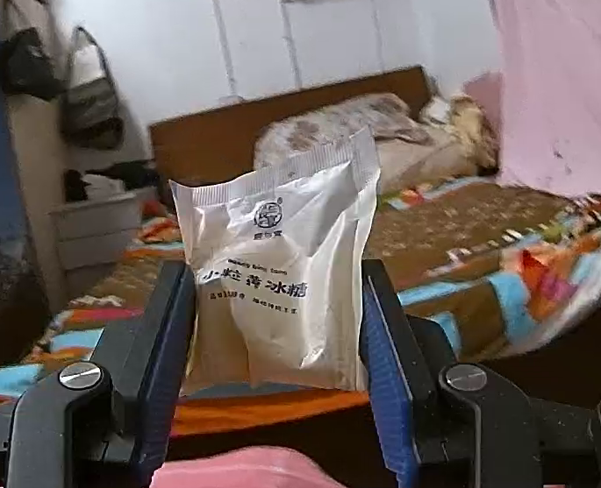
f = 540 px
From the camera's point of view, is the white sachet at x=278, y=278 more than 0.09 metres away? Answer yes or no.
Answer: yes
depth from camera for point x=113, y=365
Answer: ~0.08 metres
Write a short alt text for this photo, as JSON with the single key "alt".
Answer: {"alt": "A robot gripper holds a small pale packet with Chinese writing in front of a bed with a colourful cover."}
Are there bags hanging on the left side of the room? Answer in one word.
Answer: Yes
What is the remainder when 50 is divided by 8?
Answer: The remainder is 2.
Range to point x=329, y=103?
Answer: ~2.55 metres
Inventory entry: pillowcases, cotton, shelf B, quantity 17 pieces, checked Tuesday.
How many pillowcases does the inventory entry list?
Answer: The entry lists 17 pieces.
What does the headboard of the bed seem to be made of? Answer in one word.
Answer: Wood
